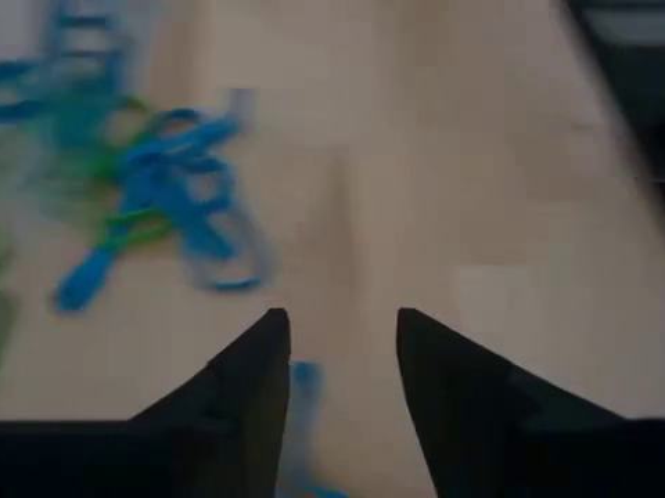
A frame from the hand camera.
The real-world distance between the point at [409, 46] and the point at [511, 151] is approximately 98 millimetres.
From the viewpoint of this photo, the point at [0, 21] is 275 millimetres away.
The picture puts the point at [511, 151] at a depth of 256 millimetres.
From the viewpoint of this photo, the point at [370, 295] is 207 millimetres away.
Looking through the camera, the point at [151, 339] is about 188 millimetres away.
